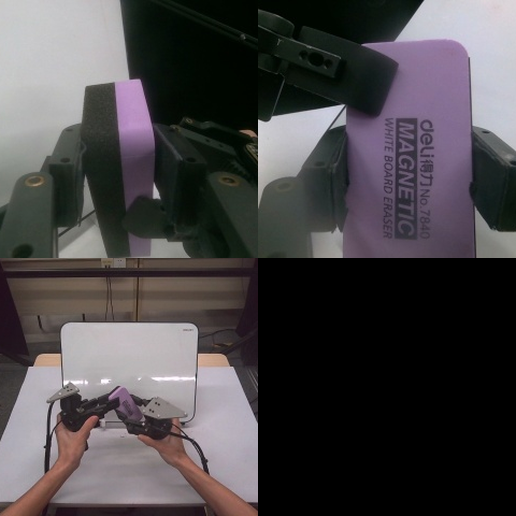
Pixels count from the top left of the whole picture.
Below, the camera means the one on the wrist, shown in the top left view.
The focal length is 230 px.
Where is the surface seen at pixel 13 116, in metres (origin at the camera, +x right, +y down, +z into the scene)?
(-0.094, -0.010, 0.179)

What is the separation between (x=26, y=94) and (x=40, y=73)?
0.027m

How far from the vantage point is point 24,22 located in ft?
0.634

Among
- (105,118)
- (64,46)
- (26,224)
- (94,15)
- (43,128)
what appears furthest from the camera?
(94,15)

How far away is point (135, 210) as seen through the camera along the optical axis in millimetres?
109

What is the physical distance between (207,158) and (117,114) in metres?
0.094

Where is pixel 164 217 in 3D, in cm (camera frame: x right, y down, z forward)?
(1.6, 3.9, 10.7)

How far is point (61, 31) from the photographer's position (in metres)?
0.234

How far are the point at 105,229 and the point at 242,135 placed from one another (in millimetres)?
120

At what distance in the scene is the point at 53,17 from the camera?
22.4cm

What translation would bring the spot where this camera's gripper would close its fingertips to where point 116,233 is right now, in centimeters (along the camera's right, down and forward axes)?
(0.0, 4.7, 0.7)

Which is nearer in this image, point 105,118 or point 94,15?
point 105,118

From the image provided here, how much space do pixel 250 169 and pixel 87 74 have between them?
18.6 centimetres

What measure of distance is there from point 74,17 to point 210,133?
0.190m

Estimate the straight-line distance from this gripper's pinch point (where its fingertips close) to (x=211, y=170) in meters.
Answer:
0.087

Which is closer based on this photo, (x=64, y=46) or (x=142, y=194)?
(x=142, y=194)

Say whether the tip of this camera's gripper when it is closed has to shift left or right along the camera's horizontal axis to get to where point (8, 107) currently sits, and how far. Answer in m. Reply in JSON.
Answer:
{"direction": "left", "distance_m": 0.090}

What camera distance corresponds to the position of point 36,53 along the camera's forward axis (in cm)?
20.3

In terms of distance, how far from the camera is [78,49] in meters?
0.256

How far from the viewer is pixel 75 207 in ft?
0.257

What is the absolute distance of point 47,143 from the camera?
20.9 cm

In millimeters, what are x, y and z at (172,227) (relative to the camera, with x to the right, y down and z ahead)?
(19, 45, 110)

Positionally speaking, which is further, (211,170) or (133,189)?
(211,170)

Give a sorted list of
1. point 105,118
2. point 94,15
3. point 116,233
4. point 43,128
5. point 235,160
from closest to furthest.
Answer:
1. point 105,118
2. point 116,233
3. point 235,160
4. point 43,128
5. point 94,15

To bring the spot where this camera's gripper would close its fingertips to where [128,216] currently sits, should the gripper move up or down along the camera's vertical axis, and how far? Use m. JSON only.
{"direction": "down", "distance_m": 0.034}

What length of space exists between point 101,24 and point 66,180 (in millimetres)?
271

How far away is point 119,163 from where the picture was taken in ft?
0.299
